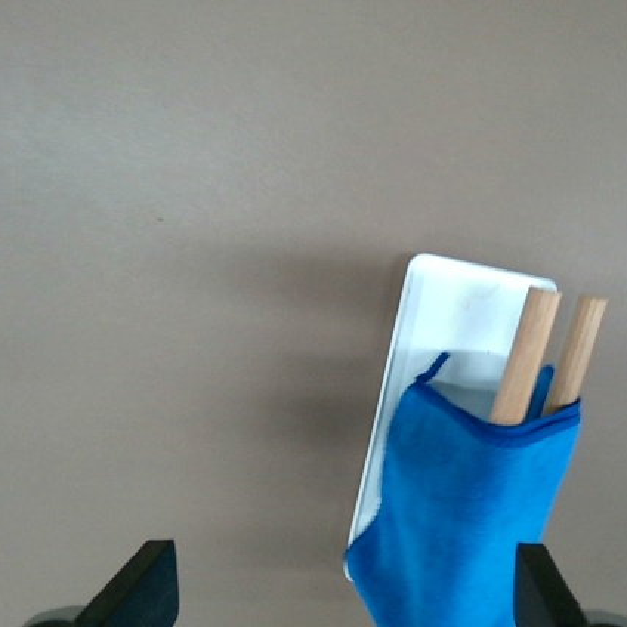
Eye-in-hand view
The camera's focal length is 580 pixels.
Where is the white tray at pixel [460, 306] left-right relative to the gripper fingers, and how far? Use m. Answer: Roughly 0.063 meters to the right for the white tray at pixel [460, 306].
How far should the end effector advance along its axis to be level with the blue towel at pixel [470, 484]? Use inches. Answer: 4.5 inches along the approach axis.
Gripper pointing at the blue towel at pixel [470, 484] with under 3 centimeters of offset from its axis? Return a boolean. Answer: false
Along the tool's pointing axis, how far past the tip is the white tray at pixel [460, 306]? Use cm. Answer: Around 22.9 centimeters forward.
